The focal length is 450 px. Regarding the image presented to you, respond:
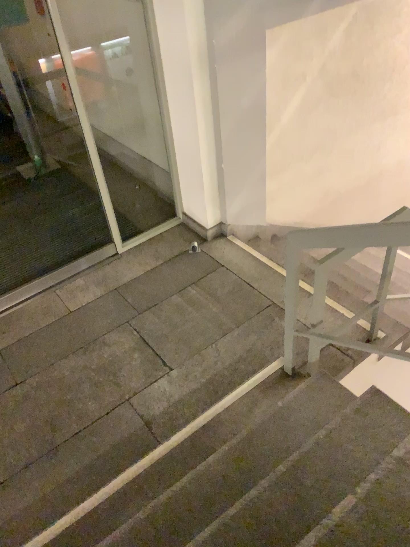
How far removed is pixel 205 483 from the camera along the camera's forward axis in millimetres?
1921

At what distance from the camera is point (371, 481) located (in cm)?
155

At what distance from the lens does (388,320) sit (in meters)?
2.61

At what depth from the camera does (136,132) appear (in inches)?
165

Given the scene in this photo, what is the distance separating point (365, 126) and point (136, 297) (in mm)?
2831

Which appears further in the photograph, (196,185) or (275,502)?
(196,185)

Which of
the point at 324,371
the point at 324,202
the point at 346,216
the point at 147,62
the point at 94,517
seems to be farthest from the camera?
the point at 346,216

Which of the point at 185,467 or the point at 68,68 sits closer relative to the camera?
the point at 185,467

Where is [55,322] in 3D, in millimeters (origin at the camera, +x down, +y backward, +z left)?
(388, -3211, 1050)

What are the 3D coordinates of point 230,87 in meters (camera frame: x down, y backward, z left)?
(-1.26, -3.17, -0.19)

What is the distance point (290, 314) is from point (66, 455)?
4.61ft

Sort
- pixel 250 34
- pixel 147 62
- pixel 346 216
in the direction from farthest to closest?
pixel 346 216 > pixel 147 62 > pixel 250 34

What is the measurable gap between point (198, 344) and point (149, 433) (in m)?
0.67

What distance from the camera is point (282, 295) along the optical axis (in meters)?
3.12

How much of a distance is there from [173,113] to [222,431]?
220cm

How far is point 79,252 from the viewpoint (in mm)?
3842

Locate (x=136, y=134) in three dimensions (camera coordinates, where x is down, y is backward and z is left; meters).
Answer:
(-1.23, -4.22, 0.62)

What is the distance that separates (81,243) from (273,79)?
2060 millimetres

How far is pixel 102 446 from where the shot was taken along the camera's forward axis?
2.44 metres

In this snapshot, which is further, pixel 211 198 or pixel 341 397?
pixel 211 198

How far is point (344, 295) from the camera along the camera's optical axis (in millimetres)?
3266

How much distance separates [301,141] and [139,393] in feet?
8.34

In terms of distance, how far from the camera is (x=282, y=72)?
11.3 feet
